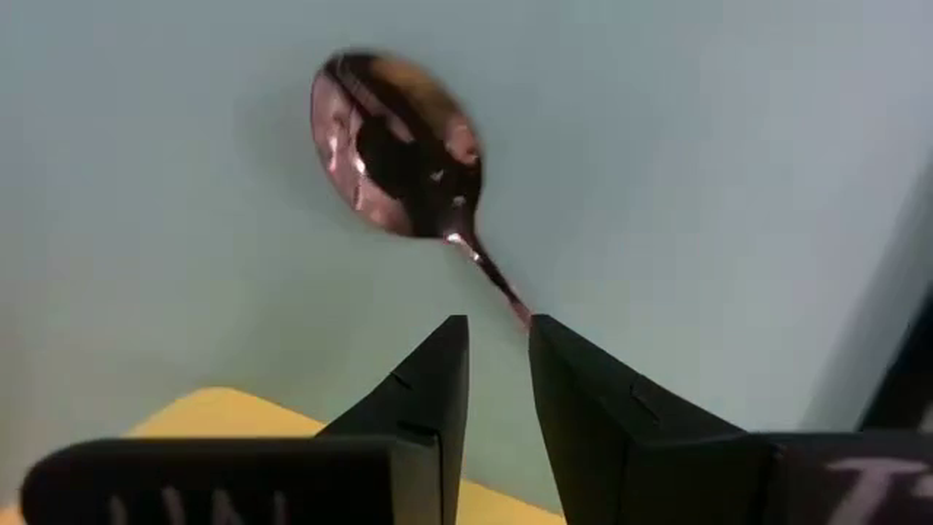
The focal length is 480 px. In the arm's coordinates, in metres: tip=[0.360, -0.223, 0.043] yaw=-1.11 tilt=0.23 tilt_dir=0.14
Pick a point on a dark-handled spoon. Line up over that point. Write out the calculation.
Dark-handled spoon: at (397, 153)
Spot straight below the gripper: (486, 300)
Offset right in the image ≈ -0.027 m
Offset up in the image ≈ 0.046 m
Image right, in the arm's axes = (cos(yaw), sin(yaw)) = (cos(-1.11), sin(-1.11)) = (0.445, -0.896)
Image up, in the arm's axes = (-sin(yaw), cos(yaw)) = (0.896, 0.445)
Move = offset right * image right + offset up * image up = -0.027 * (0.445, -0.896) + 0.046 * (0.896, 0.445) = (0.029, 0.045) m
Target = tip + move = (0.360, -0.223) + (0.029, 0.045) = (0.389, -0.178) m
Length of the move = sqrt(0.029^2 + 0.045^2) = 0.054 m
Lined up before moving (within 0.02 m)? 0.054 >= 0.02, so no
